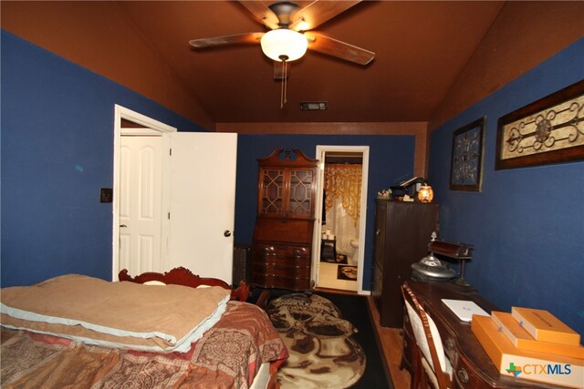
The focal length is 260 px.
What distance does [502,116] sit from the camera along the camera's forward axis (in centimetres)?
171

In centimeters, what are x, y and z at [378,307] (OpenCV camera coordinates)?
(99, 130, 296)

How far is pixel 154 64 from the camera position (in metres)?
2.50

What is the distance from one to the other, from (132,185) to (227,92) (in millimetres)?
1543

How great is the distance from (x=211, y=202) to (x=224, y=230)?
0.33 meters

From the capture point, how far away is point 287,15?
1.40 metres

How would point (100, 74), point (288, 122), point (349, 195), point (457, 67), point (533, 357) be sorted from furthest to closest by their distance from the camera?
point (349, 195)
point (288, 122)
point (457, 67)
point (100, 74)
point (533, 357)

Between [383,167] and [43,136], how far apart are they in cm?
342

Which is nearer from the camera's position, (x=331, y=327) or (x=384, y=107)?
(x=331, y=327)

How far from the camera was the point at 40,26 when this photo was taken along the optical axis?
1531 mm

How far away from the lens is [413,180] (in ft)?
9.82

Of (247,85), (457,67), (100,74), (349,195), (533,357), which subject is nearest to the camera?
(533,357)

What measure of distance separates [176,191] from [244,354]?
7.30 feet

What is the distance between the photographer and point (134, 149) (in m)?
2.90

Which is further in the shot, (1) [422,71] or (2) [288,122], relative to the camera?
(2) [288,122]

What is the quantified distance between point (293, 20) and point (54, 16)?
151cm

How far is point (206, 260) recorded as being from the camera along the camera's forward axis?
2859 millimetres

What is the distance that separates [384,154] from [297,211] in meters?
1.44

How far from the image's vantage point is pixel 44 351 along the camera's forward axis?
0.98 m

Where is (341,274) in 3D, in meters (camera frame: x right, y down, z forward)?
(0.85, 1.38, 4.41)

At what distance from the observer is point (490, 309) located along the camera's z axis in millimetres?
1484

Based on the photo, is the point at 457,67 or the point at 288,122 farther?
the point at 288,122

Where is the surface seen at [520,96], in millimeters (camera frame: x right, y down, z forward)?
(1381, -595, 1552)
